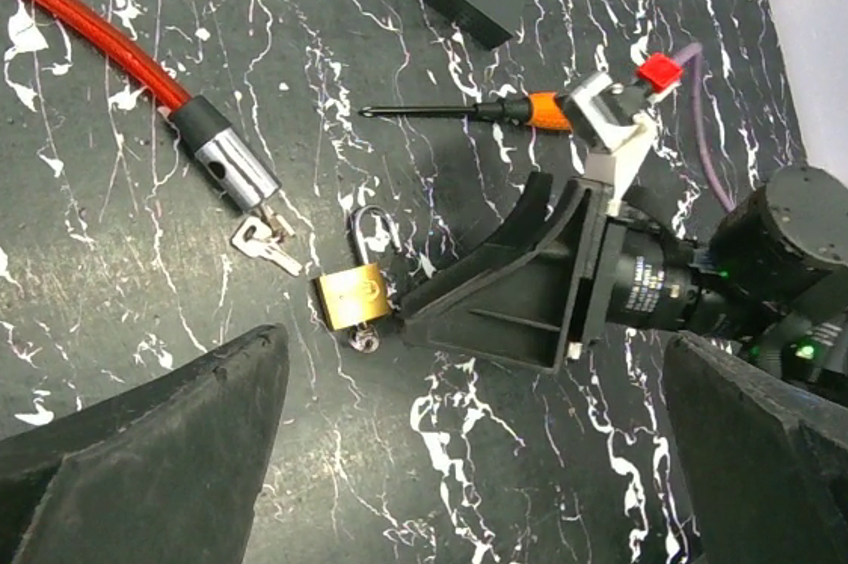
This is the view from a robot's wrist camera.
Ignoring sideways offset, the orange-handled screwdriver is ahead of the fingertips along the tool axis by 292 mm.
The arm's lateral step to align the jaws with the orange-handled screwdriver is 37 mm to the right.
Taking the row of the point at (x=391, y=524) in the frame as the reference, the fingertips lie above it.
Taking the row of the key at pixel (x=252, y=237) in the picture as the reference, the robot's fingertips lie below it.
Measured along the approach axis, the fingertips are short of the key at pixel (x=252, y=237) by 152 mm.
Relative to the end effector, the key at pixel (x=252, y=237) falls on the left.
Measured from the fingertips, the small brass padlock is 233 mm away.
